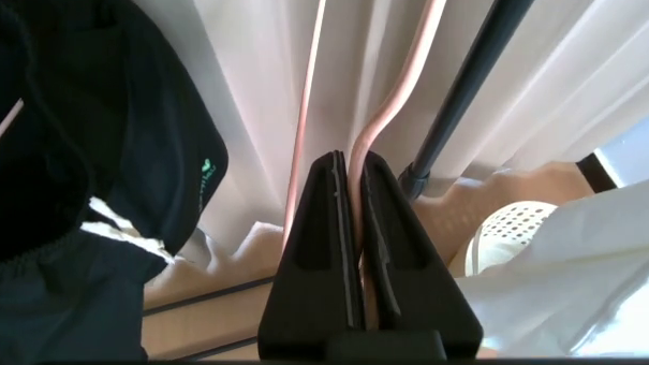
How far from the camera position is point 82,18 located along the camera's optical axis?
12.02 inches

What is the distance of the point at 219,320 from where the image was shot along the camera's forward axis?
1112 mm

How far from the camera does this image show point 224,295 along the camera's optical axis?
3.759 feet

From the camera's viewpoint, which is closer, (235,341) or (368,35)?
(368,35)

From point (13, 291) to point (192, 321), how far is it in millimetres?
989

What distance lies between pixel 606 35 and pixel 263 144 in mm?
635

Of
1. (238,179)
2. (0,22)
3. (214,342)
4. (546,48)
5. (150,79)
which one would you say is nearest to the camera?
(0,22)

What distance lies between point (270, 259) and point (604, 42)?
102.9 centimetres

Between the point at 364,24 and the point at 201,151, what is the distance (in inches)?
11.70

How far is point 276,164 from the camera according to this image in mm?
764

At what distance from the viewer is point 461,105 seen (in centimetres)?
28.4

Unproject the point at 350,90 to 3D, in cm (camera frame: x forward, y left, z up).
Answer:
(59.4, -4.3, 15.6)

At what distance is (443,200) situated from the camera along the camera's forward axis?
131.6 cm

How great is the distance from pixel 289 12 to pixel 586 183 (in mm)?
1428

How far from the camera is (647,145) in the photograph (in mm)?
1146

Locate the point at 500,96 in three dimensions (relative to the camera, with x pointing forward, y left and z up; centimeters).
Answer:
(73.5, -36.9, 18.2)

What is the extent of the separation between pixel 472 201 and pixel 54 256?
4.293ft

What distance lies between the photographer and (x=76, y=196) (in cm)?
24.8

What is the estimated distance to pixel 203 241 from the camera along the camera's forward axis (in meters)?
1.063

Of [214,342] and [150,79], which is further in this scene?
[214,342]

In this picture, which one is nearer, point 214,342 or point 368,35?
point 368,35

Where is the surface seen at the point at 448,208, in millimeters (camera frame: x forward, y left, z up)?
(1300, -459, -97)

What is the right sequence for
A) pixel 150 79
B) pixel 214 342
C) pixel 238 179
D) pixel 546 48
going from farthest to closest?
pixel 214 342 > pixel 238 179 > pixel 546 48 > pixel 150 79
